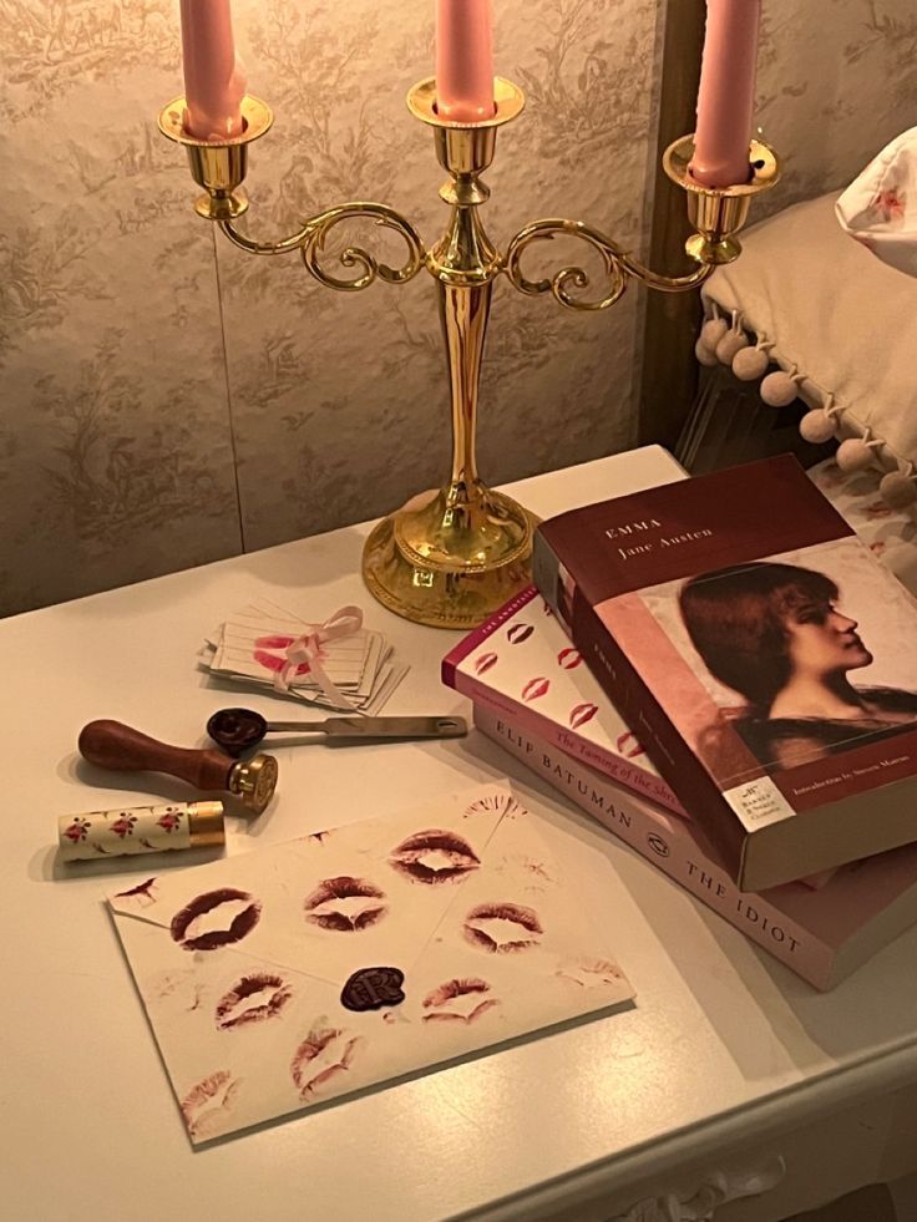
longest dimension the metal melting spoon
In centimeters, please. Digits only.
11.2
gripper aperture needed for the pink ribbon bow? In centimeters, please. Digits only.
4.6
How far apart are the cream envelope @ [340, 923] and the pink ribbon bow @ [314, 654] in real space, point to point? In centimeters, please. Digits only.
15.8
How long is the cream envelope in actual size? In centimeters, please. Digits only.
17.5
